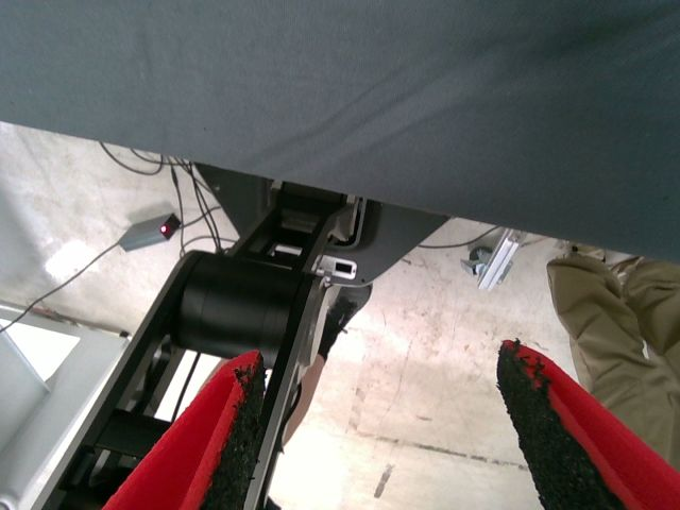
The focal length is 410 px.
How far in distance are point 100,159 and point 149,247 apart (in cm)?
36.1

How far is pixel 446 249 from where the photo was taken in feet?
4.33

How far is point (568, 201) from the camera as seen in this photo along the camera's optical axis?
156 mm

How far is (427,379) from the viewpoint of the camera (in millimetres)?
1794

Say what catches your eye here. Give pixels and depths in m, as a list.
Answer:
- floor (446, 362): 1.698 m

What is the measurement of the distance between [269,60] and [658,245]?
166 mm

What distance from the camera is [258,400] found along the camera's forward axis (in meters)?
0.09

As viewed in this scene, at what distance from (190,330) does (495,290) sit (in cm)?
115.6

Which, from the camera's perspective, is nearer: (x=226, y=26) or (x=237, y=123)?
(x=226, y=26)

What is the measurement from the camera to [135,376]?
406 millimetres

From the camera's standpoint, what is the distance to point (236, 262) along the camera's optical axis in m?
0.50

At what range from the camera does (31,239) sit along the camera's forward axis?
162.6 centimetres

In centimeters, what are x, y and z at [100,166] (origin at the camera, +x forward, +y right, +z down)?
(134.8, -81.9, -28.0)

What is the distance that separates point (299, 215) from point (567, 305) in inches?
28.71

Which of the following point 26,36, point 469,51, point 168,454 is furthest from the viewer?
point 26,36

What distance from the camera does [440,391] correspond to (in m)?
1.84

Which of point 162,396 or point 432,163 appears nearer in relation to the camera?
point 432,163

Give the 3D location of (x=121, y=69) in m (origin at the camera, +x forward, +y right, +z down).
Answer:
(0.153, -0.085, -0.068)
